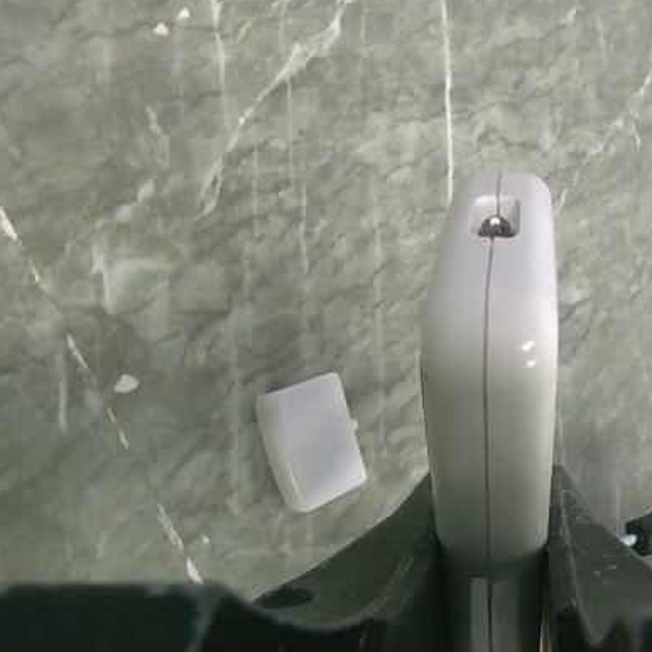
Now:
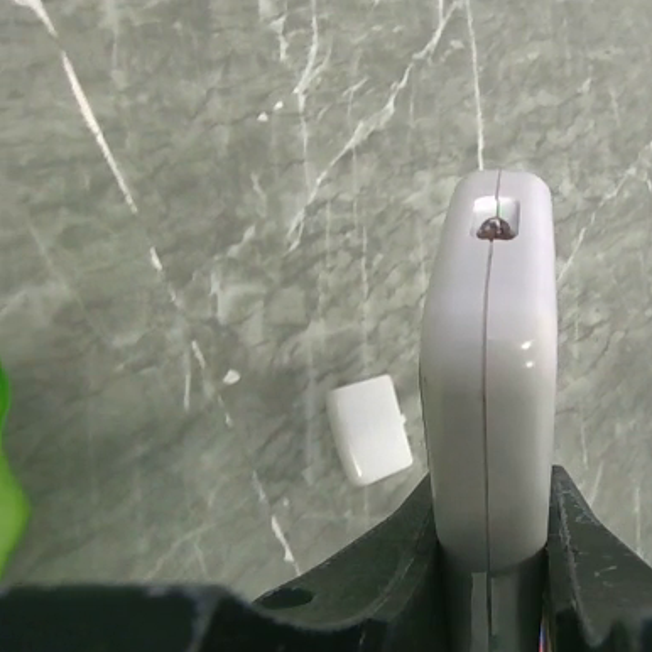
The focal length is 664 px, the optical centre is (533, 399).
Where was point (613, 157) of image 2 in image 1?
[600, 106]
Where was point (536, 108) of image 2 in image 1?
[514, 41]
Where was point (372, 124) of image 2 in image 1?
[312, 48]
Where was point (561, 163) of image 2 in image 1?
[542, 109]
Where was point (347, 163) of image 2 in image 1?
[279, 98]
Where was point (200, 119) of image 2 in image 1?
[67, 25]
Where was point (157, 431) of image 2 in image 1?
[21, 461]
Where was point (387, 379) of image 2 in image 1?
[334, 377]
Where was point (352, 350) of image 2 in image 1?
[288, 342]
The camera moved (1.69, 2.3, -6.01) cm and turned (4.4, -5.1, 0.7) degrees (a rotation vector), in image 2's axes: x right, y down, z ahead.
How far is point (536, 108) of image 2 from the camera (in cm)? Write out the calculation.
Match in image 1: (514, 41)
Lens distortion: small
With the camera's turn undone = (514, 41) rotated by (-4.4, 5.1, -0.7) degrees = (569, 104)
Shift in x = 569 - 536 = 33 px
Pixels from centre = 569 - 533 = 36 px
Depth = (focal length × move right - pixels from centre × move ahead) / shift = (664 × 1.69 - 36 × (-6.01)) / 33 = (1122.16 - (-216.36)) / 33 = 1338.52 / 33 = 40.6 cm
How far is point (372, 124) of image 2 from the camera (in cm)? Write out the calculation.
Match in image 1: (312, 48)
Lens distortion: small
With the camera's turn undone = (312, 48) rotated by (-4.4, 5.1, -0.7) degrees = (379, 121)
Shift in x = 379 - 372 = 7 px, too small to triangulate
Depth by eye ≈ 33.9 cm
